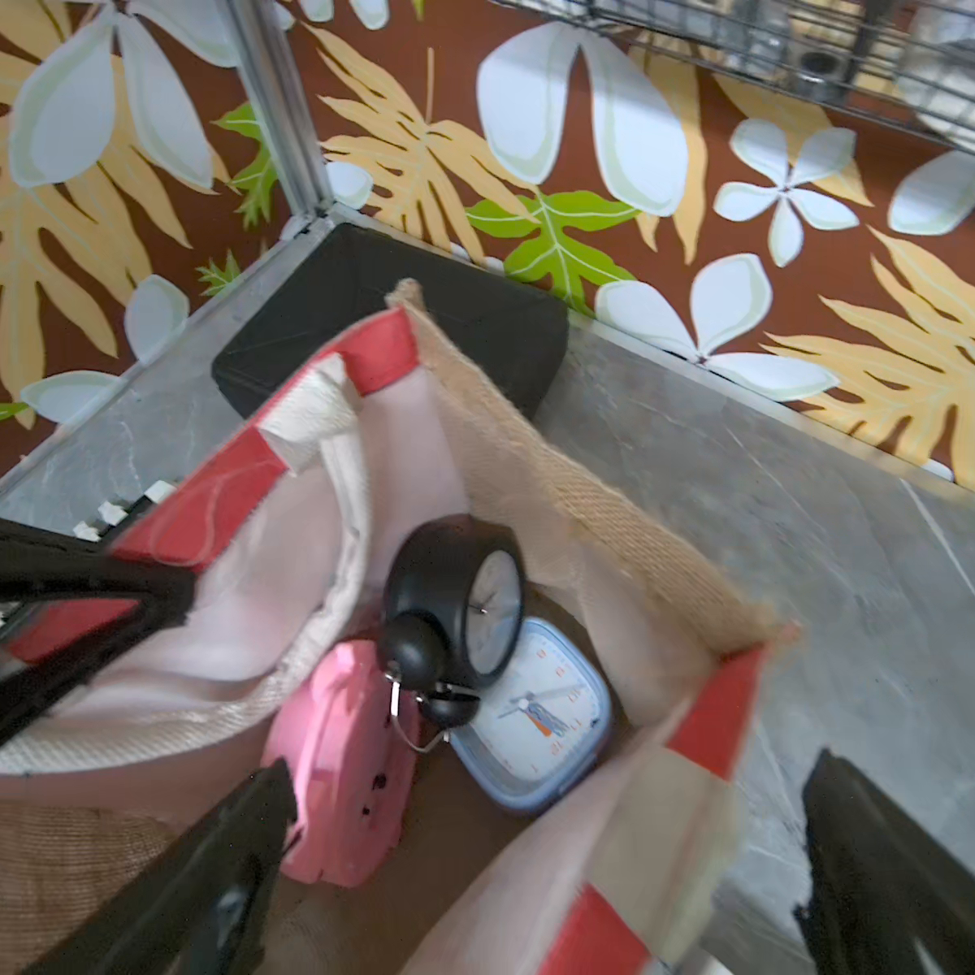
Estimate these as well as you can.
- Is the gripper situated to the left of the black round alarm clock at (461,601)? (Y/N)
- N
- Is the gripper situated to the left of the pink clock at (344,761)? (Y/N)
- N
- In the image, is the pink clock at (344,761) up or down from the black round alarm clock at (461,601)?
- down
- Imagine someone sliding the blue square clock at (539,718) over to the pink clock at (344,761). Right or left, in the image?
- left
